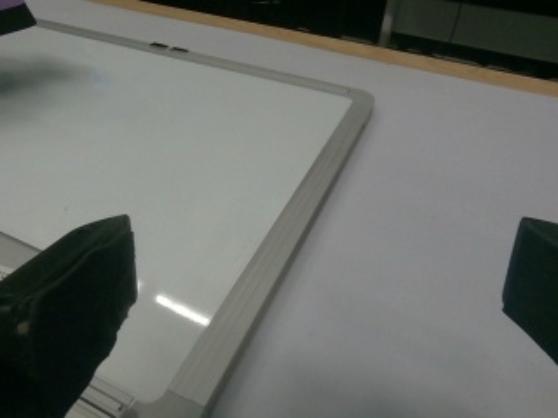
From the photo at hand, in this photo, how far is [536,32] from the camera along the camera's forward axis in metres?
1.386

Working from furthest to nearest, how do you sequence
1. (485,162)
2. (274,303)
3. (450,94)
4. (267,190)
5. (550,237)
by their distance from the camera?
(450,94) > (485,162) > (267,190) > (274,303) > (550,237)

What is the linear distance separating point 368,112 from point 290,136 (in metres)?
0.073

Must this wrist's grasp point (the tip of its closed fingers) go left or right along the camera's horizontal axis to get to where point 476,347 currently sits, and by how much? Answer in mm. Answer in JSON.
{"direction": "right", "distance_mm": 79}

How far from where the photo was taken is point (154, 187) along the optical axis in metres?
0.234

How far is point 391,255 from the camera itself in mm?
204

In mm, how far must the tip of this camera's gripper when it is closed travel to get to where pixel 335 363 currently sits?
78

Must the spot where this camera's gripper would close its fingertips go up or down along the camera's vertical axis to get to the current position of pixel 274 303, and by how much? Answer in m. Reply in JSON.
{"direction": "down", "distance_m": 0.039}

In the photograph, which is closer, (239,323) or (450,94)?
(239,323)

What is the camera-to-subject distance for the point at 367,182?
0.249 m

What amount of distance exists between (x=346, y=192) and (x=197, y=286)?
0.363ft

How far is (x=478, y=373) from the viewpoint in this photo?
0.523 ft

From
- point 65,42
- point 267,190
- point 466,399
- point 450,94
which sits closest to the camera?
point 466,399

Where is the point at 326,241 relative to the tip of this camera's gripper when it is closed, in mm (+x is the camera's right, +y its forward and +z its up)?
(17, 98, -11)

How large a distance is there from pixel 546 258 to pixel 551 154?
0.259 m

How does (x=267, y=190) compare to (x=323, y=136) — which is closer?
(x=267, y=190)

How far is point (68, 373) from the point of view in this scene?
64 mm

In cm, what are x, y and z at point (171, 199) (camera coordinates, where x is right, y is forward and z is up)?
(-6.4, 22.6, 0.6)

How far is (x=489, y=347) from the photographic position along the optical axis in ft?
0.551

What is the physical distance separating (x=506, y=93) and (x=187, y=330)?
35.9 cm

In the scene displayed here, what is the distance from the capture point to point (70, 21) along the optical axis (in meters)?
0.456

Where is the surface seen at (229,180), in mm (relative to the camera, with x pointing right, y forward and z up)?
(-32, 241, 18)

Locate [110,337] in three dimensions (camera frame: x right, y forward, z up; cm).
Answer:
(-3.4, 7.6, -2.6)

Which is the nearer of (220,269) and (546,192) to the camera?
(220,269)

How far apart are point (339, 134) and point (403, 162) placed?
5.1 cm

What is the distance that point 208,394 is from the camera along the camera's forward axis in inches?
5.75

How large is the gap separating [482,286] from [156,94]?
276 mm
